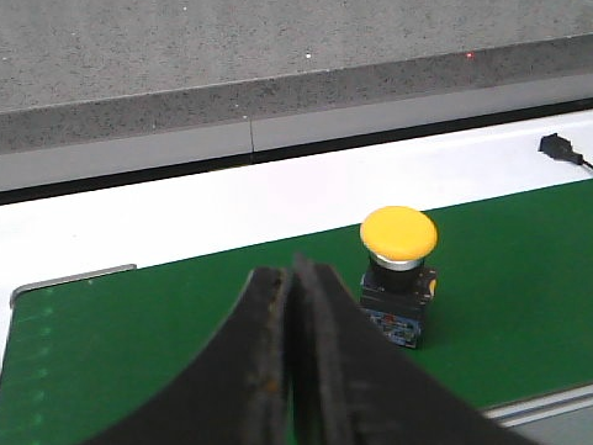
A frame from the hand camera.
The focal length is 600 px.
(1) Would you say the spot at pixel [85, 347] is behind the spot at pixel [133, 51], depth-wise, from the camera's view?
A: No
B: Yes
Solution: A
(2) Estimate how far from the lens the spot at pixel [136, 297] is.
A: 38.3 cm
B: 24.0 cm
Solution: A
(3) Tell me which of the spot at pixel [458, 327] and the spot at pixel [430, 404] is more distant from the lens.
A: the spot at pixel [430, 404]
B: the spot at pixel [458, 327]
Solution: B
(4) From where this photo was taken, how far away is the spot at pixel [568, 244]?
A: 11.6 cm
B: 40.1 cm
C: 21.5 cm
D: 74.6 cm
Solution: B
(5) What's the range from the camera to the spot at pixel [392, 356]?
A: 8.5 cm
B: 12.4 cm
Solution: A
